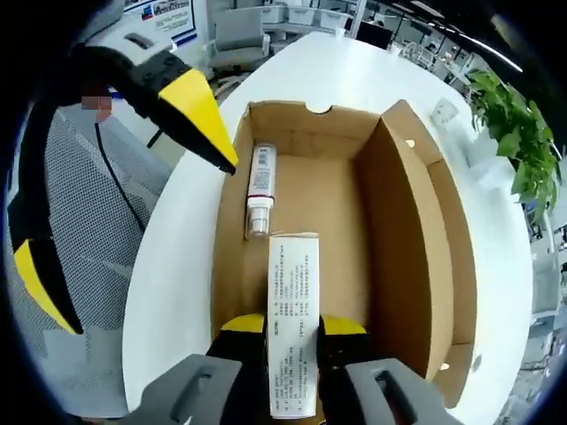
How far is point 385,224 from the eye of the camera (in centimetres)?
18.4

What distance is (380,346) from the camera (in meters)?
0.154

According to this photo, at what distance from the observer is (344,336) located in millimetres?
77

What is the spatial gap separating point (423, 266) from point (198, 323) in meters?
0.225

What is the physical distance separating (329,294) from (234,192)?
0.140 metres

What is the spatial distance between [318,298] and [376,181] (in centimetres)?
16.6

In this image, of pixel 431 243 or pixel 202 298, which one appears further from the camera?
pixel 202 298

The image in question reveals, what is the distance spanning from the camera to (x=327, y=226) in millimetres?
215

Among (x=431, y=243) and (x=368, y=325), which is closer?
(x=431, y=243)

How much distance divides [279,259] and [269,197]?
0.345 ft

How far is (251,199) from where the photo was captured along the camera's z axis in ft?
0.620

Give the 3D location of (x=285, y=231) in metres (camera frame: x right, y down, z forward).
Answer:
(-0.008, 0.004, 0.208)

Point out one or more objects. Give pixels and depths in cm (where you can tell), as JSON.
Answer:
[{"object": "tube", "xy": [260, 191], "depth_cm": 19.2}, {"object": "small carton", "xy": [293, 310], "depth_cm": 9.2}, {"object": "plant", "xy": [514, 133]}, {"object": "table", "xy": [177, 257], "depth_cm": 18.9}, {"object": "open shoe box", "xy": [416, 220], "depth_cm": 13.6}]

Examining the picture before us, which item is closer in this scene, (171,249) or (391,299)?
(391,299)

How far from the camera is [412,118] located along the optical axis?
0.175 meters

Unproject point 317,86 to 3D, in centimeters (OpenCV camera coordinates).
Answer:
(5.7, -32.6, 33.9)

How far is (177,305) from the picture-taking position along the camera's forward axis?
170 mm

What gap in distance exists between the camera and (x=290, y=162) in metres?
0.242
